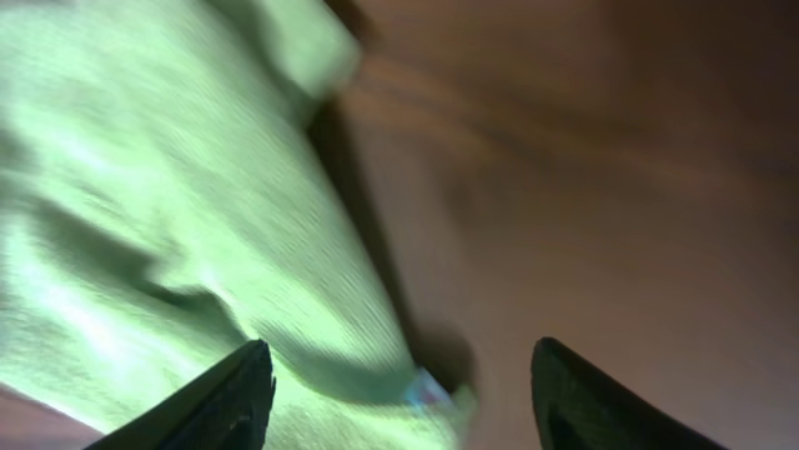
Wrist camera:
To get my fingers lined up with the cloth near x=181, y=251, which way and how far do I move sideways? Tell me briefly.
Should be 11 cm left.
How far away along the pointing direction is the cloth near x=181, y=251 from the gripper fingertips? Tell me briefly.
10 cm from the fingertips.
